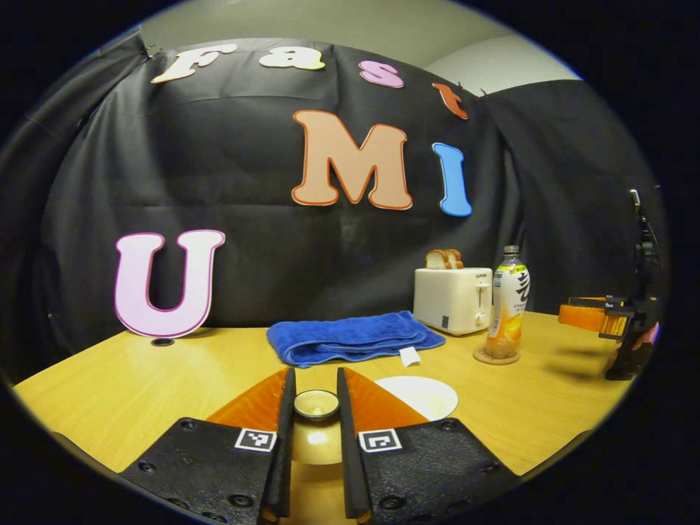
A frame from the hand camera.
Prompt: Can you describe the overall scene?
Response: A black gripper with orange parts reaches over a light wooden table and has a round gold-coloured object between its fingers. Blue fabric, a kitchen appliance, a drink bottle and a white disc are on the table. Behind them hangs a dark curtain decorated with large colourful letters.

Prompt: closest to cam between the surface at (250,313) and the surface at (468,129)? Tell me briefly.
Response: The surface at (250,313) is closer to the camera.

Prompt: State how much farther from the camera the surface at (149,291) is than the point at pixel (317,405). Tell me briefly.
Response: Around 37.2 cm, I think.

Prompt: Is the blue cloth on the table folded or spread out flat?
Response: The blue cloth is folded.

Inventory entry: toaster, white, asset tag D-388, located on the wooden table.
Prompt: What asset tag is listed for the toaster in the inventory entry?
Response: D-388

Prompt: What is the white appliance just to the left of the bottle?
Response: A toaster

